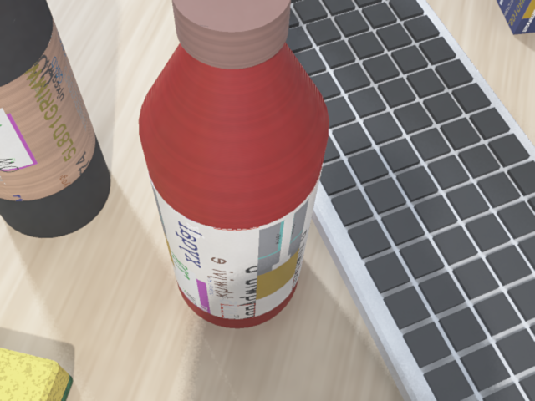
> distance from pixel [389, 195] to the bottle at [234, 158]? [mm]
156
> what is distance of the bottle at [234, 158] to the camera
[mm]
176
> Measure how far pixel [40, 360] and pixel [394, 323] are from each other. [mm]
157
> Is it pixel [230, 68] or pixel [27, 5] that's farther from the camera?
pixel [27, 5]
